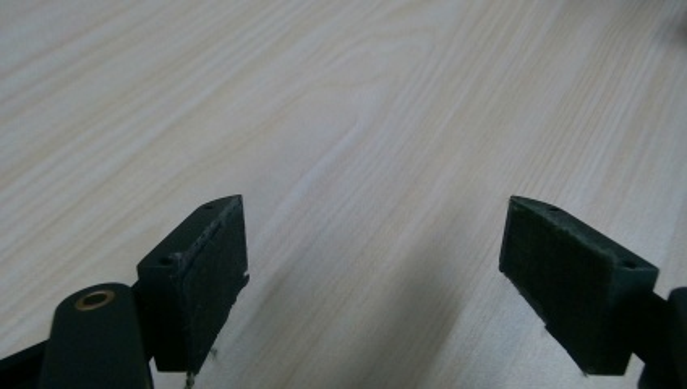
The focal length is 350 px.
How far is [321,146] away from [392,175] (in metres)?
0.031

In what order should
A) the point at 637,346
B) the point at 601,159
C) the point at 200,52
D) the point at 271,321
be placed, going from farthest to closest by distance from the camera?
the point at 200,52 > the point at 601,159 > the point at 271,321 > the point at 637,346

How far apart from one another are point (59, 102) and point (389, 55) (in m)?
0.149

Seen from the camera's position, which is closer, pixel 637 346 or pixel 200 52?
pixel 637 346

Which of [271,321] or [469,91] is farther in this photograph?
[469,91]

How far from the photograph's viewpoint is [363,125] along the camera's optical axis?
14.8cm

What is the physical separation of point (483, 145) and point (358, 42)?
7.8 centimetres

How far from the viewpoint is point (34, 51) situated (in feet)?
0.540

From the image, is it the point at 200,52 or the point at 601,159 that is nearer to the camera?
the point at 601,159

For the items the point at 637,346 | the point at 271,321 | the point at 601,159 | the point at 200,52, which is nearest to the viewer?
the point at 637,346

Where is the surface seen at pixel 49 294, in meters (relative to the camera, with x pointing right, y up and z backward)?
(-0.097, -0.033, -0.116)

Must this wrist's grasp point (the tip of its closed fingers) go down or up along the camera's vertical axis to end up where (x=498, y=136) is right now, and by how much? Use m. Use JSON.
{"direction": "up", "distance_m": 0.031}

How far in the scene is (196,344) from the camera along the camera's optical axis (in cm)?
6.9

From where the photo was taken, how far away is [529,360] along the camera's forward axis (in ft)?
0.359

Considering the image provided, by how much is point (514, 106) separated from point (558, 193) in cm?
4.4

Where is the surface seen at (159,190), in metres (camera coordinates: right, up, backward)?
(-0.069, 0.001, -0.133)

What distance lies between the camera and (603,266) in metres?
0.064

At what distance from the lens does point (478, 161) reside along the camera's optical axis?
142 millimetres

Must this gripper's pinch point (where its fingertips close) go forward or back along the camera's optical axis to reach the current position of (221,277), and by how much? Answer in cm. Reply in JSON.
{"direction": "back", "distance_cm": 3.2}

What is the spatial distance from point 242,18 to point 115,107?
7.5cm

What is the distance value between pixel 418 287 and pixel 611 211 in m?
0.082

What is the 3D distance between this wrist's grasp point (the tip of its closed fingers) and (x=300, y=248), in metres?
0.031

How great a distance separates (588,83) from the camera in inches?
6.39

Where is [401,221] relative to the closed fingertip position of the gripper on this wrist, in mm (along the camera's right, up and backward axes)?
(11, -3, -17)

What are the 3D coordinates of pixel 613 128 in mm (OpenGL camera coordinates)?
(118, 28, -151)

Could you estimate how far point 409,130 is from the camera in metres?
0.148

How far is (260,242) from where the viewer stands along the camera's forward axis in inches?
4.92
